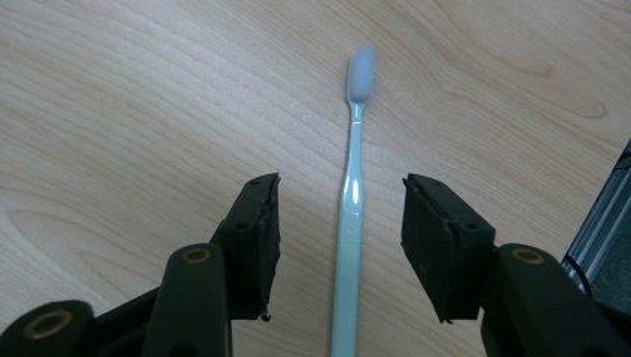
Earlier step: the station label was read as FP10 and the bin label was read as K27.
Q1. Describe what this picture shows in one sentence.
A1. A pale blue-green toothbrush lies on a light wood-grain surface between the two black fingers of a gripper.

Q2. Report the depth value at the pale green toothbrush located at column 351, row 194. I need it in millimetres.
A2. The depth is 173 millimeters.

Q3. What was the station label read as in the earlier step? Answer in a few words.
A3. It was FP10

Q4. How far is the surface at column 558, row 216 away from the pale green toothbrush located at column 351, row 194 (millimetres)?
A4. Best guess: 126 millimeters.

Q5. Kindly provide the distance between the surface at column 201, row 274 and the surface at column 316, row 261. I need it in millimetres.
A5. Straight line: 115 millimeters.

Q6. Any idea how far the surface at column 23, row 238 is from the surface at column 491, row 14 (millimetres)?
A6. Straight line: 279 millimeters.

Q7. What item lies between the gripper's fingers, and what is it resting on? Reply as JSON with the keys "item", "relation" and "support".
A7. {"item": "toothbrush", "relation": "on", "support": "wood-grain surface"}

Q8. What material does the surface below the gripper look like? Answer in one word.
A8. Wood

